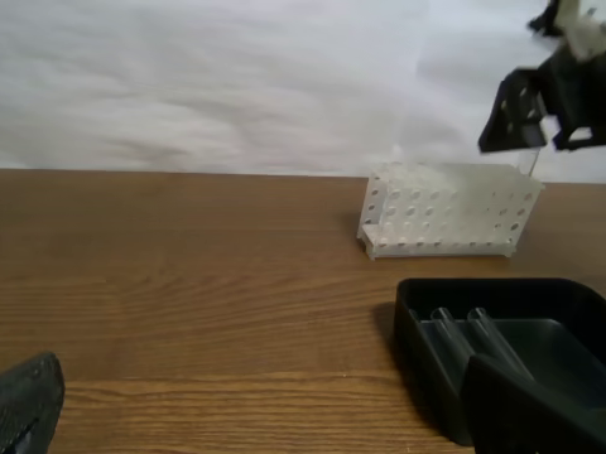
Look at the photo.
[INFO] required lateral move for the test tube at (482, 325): right
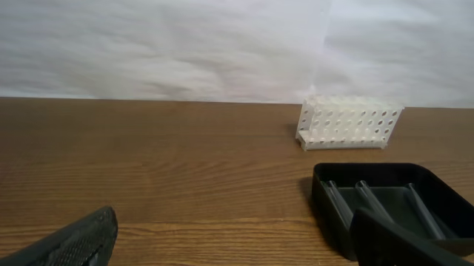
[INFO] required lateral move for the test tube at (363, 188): right
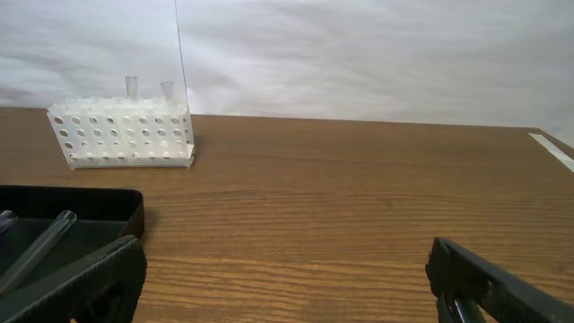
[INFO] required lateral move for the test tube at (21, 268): left
